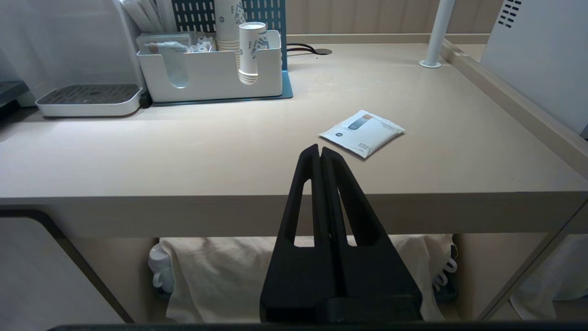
Looking through the camera, point (506, 238) is about 0.599 m away.
Seen from the camera, point (579, 173) lies at a depth of 0.446 m.
Point (537, 96) is more remote from the camera than point (138, 224) by 0.101 m.
The depth of point (63, 144) is 0.531 m.
The z-distance from the camera to point (460, 215) is 0.450 m.
Looking through the camera, point (110, 44) is about 0.602 m away.
